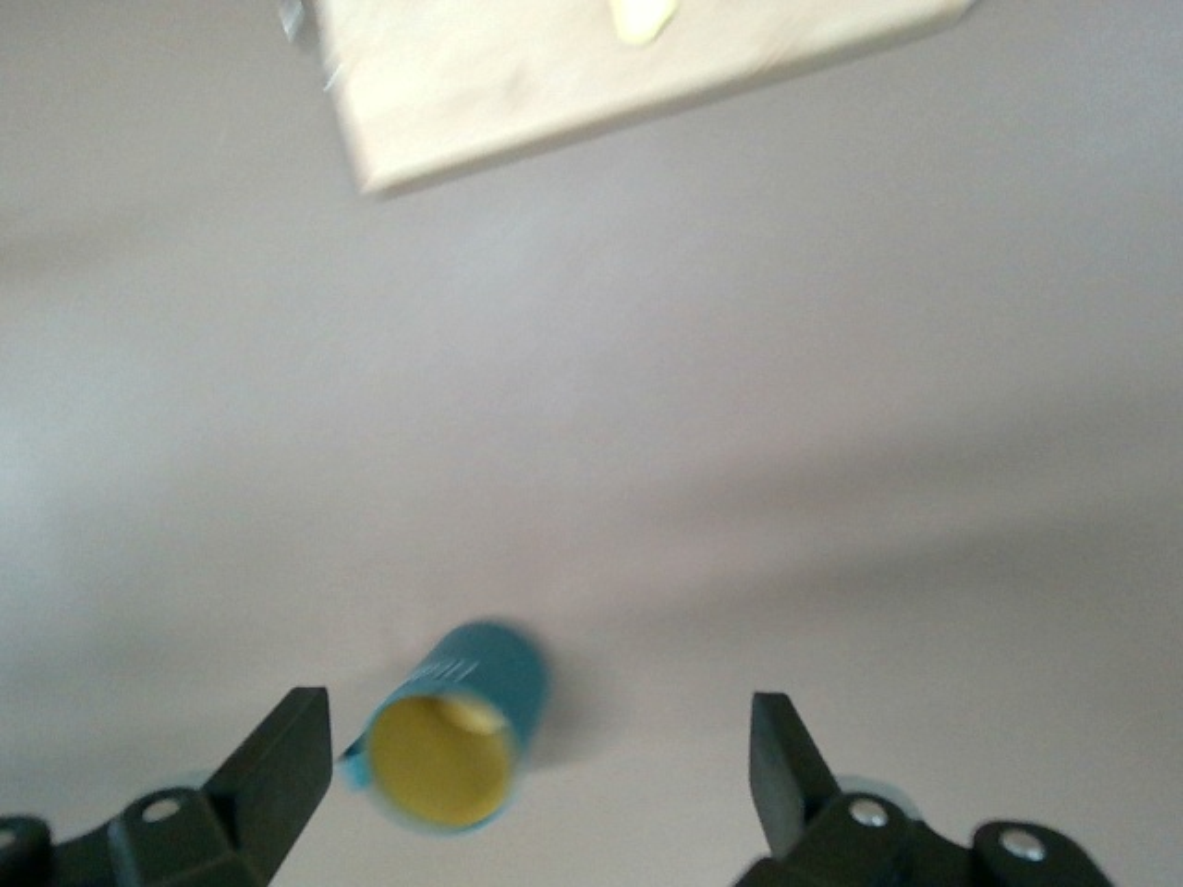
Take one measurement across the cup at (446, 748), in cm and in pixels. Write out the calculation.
Physical size ~ 12.2 cm
Edges: (396, 817), (530, 638)
Apparent size = sqrt((530 - 396)**2 + (817 - 638)**2) = 224 px
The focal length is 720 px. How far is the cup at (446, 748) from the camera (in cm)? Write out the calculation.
Depth = focal length * physical size / apparent size = 720 * 12.2 / 224 = 39.2 cm
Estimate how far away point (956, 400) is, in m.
0.388
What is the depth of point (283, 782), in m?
0.127
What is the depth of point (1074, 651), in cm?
39.9
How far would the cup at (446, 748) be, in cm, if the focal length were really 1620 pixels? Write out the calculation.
Depth = focal length * physical size / apparent size = 1620 * 12.2 / 224 = 88.2 cm
